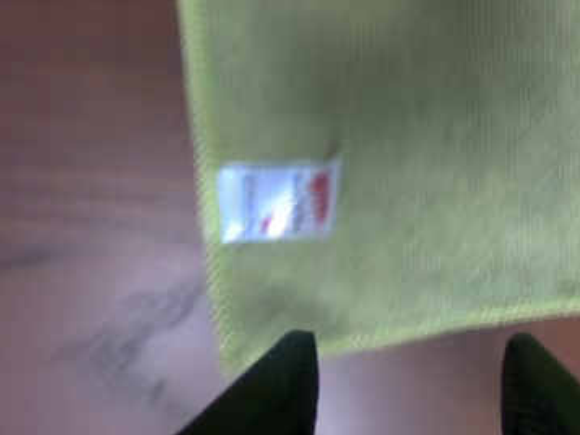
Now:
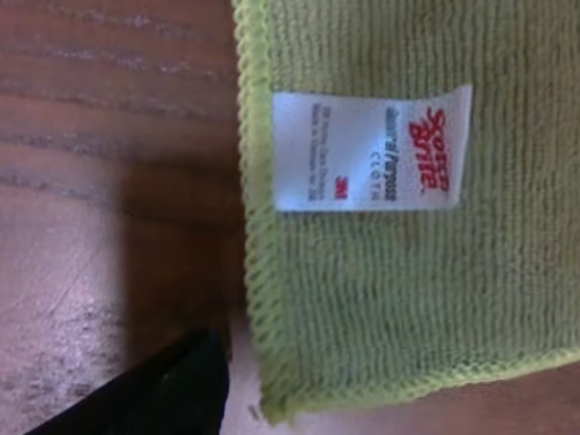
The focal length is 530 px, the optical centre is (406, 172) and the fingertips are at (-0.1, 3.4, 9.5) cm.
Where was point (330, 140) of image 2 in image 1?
[255, 197]
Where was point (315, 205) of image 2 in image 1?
[247, 238]
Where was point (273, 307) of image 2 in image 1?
[222, 303]
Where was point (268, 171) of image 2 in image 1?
[217, 219]
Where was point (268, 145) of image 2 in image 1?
[216, 203]
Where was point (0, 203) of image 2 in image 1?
[73, 233]
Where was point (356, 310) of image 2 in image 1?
[278, 303]
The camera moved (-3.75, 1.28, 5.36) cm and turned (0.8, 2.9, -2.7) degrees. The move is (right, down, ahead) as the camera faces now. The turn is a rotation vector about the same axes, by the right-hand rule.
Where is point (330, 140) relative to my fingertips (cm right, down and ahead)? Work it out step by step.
In image 1: (255, 197)
Lens distortion: small
Without the rotation = (255, 197) rotated by (-0.8, -2.9, 2.7) degrees = (224, 197)
Shift in x = 224 - 330 = -106 px
Pixels from centre = 224 - 406 = -182 px
Depth = (focal length · move right - pixels from centre · move ahead) / shift = (530 · (-3.75) - (-182) · 5.36) / (-106) = (-1987.5 - (-975.52)) / (-106) = -1011.98 / (-106) = 9.5 cm
Right of the camera = (x - centre x) · depth / focal length = (330 - 406) · 9.5 / 530 = -1.4 cm
Down from the camera = (y - centre y) · depth / focal length = (140 - 172) · 9.5 / 530 = -0.6 cm
Offset = (right, down, depth) - fingertips = (-1.4, -0.6, 9.5) - (-0.1, 3.4, 9.5) = (-1.3, -4.0, 0.0) cm
Would the fingertips close on that exact spot? no
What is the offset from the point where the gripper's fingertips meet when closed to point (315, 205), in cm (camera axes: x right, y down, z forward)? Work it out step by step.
In image 1: (247, 238)
Lens distortion: small
Without the rotation = (247, 238) rotated by (-0.8, -2.9, 2.7) degrees = (214, 238)
Shift in x = 214 - 315 = -101 px
Pixels from centre = 214 - 406 = -192 px
Depth = (focal length · move right - pixels from centre · move ahead) / shift = (530 · (-3.75) - (-192) · 5.36) / (-101) = (-1987.5 - (-1029.12)) / (-101) = -958.38 / (-101) = 9.5 cm
Right of the camera = (x - centre x) · depth / focal length = (315 - 406) · 9.5 / 530 = -1.6 cm
Down from the camera = (y - centre y) · depth / focal length = (205 - 172) · 9.5 / 530 = 0.6 cm
Offset = (right, down, depth) - fingertips = (-1.6, 0.6, 9.5) - (-0.1, 3.4, 9.5) = (-1.5, -2.8, 0.0) cm
Would the fingertips close on that exact spot? no
